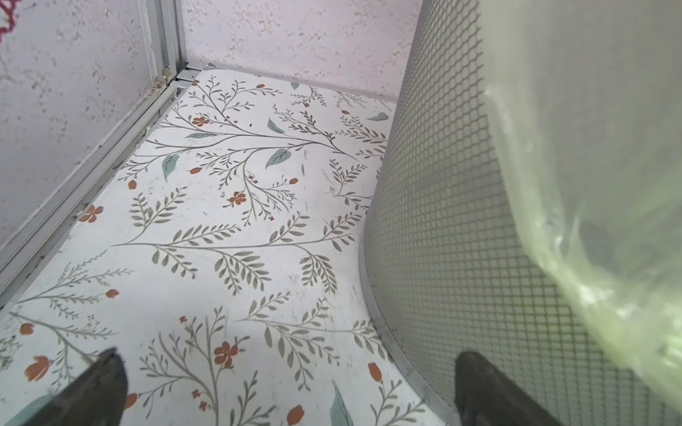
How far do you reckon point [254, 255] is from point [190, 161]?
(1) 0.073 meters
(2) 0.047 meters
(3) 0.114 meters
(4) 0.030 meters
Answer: 3
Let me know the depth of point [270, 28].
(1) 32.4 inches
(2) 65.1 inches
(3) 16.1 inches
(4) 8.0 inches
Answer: 3
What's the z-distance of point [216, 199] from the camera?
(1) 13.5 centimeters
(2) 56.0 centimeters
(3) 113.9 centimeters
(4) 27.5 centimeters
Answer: 4
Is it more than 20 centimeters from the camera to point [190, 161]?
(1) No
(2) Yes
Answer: 2
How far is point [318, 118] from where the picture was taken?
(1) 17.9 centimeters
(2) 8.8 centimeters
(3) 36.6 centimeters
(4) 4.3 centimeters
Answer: 3
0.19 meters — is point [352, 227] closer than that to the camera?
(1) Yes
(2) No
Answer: 2
